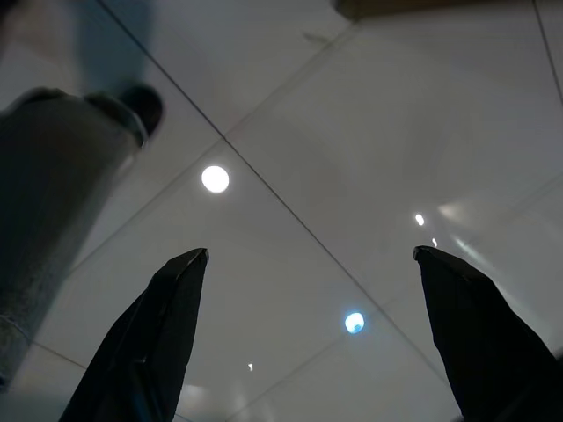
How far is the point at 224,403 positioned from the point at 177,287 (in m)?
0.92

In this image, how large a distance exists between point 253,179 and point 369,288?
394 millimetres

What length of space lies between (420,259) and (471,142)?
0.85 meters

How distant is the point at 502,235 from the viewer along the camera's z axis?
90.2cm

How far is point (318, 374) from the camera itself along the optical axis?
892 millimetres

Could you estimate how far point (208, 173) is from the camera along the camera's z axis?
2.225ft

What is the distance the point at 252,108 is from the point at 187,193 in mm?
201

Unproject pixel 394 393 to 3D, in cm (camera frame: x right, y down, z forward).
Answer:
(30.2, 49.8, 95.3)

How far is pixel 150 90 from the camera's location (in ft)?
2.00

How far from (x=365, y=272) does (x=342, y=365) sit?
0.26 m

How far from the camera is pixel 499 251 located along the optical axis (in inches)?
35.84

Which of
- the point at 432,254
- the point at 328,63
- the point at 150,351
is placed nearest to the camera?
the point at 150,351

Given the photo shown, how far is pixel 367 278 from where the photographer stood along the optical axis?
84.7 cm

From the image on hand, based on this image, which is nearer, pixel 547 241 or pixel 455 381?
pixel 455 381

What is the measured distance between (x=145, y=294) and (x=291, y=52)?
0.64 m

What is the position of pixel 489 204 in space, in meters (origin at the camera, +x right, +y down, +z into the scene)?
(0.513, -0.007, 0.878)

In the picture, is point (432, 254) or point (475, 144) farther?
point (475, 144)

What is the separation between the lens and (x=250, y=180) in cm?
70.2

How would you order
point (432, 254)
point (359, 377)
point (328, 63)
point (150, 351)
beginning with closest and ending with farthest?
1. point (150, 351)
2. point (432, 254)
3. point (328, 63)
4. point (359, 377)

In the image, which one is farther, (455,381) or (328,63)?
(328,63)

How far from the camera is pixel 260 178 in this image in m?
0.71

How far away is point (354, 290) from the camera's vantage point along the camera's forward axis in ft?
2.78

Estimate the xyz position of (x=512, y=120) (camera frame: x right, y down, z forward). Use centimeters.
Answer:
(55.2, -20.9, 85.0)
